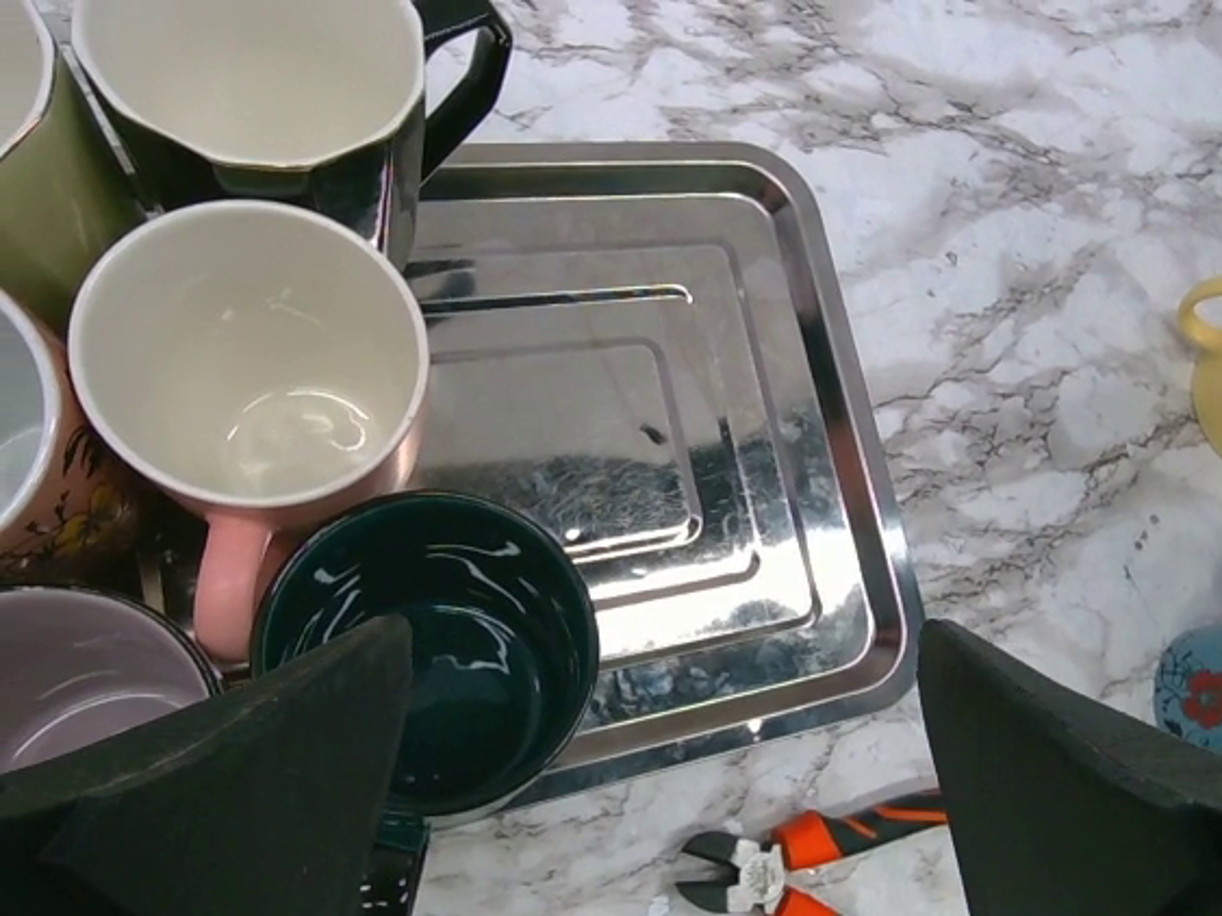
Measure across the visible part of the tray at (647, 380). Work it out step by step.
Real size: about 26.1 cm
Edge pixels: (565, 145), (724, 752)
Apparent size = sqrt((724 - 565)^2 + (752 - 145)^2) = 627 px
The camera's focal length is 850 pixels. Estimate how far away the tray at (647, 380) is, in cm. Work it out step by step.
Distance from the camera = focal length * real size / apparent size = 850 * 26.1 / 627 = 35.4 cm
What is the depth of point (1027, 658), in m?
0.386
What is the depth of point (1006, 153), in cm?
44.9
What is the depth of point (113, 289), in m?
0.205
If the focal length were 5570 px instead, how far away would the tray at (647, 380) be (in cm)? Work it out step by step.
Distance from the camera = focal length * real size / apparent size = 5570 * 26.1 / 627 = 231.9 cm
